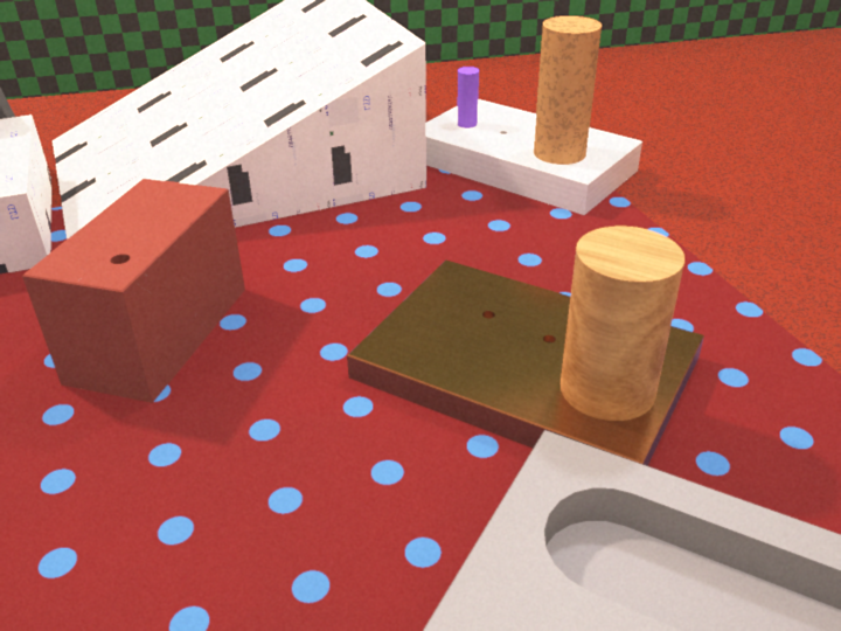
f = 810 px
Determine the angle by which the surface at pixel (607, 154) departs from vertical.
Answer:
90 deg
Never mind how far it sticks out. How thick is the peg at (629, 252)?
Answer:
3.3 centimeters
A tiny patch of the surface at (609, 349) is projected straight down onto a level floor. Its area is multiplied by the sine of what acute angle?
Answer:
0 deg
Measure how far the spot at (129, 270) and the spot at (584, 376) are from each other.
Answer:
15.9 centimeters
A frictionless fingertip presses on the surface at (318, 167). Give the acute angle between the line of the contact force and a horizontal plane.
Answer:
0 deg
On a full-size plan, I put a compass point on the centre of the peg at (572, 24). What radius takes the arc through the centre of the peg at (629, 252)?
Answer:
18.2 centimeters
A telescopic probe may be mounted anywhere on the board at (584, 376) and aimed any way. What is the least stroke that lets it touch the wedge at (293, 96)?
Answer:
8.7 centimeters
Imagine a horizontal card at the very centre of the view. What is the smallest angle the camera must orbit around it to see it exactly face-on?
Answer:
54 deg
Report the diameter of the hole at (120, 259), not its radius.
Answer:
0.7 centimeters
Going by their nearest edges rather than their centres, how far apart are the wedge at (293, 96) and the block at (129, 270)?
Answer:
3.3 centimeters
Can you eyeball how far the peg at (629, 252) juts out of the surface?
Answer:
5.6 centimeters
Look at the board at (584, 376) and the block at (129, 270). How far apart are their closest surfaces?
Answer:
6.5 centimeters
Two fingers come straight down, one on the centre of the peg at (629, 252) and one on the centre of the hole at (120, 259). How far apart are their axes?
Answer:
17.4 centimeters
